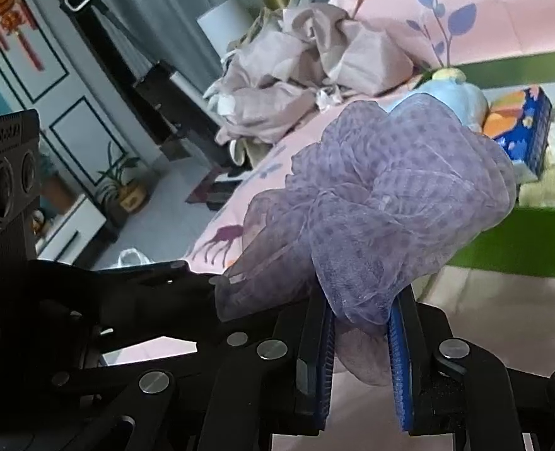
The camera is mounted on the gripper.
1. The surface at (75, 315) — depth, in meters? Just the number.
0.134
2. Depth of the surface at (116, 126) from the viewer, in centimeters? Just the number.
232.8
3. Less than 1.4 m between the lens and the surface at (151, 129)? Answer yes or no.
no
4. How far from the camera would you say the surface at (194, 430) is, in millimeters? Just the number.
76
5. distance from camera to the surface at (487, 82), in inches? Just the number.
13.0
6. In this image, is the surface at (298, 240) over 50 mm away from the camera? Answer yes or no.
yes
